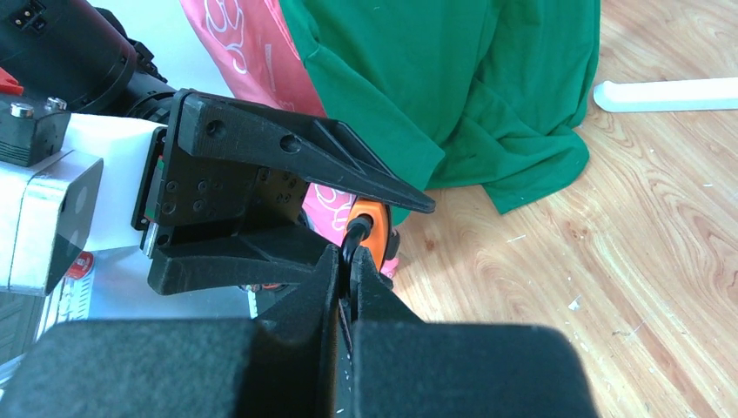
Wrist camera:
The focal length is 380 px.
(1) depth of the point at (484, 32)
I need it in centimetres. A rough figure will do.
Solution: The image puts the point at (484, 32) at a depth of 42cm.
(2) Which one's nearer, the point at (691, 325) or the point at (670, 198)?
Solution: The nearer to the camera, of the point at (691, 325) and the point at (670, 198), is the point at (691, 325).
(3) Depth estimate for the point at (565, 305), please. I need it in centimetres. A rough figure will do.
Solution: Measured from the camera, the point at (565, 305) is 39cm away.
(4) Kindly provide the distance between the point at (484, 32) and the point at (97, 171). I need it in centimetres. A rough figure will do.
Solution: Taking depth into account, the point at (484, 32) and the point at (97, 171) are 41cm apart.
